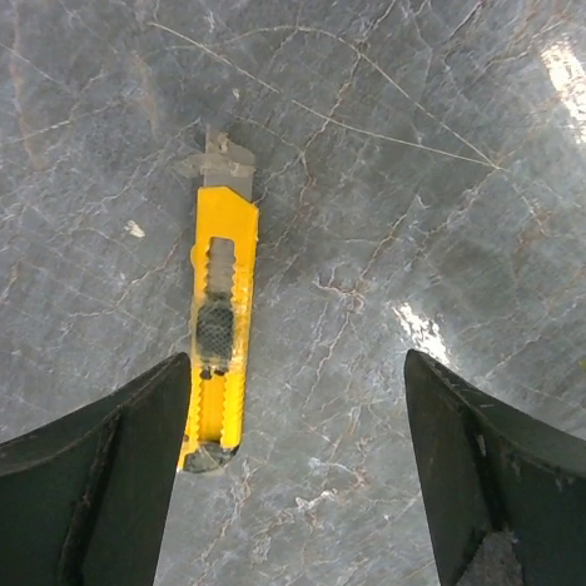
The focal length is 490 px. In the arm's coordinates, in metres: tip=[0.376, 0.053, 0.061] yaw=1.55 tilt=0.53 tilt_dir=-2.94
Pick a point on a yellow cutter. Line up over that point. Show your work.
Yellow cutter: pixel (227, 218)
Where the gripper would land: (314, 305)
Offset right in the image ~ -0.030 m
Offset up in the image ~ 0.036 m
Image right, in the arm's axes = (cos(yaw), sin(yaw)) = (cos(1.55), sin(1.55)) = (0.021, 1.000)
Image up, in the arm's axes = (-sin(yaw), cos(yaw)) = (-1.000, 0.021)
Move = offset right * image right + offset up * image up = -0.030 * (0.021, 1.000) + 0.036 * (-1.000, 0.021) = (-0.037, -0.029) m
Goal = tip + move = (0.376, 0.053) + (-0.037, -0.029) = (0.339, 0.024) m
Distance to move = sqrt((-0.037)**2 + (-0.029)**2) = 0.047 m
Lined up before the move (within 0.02 m)? 0.047 >= 0.02, so no
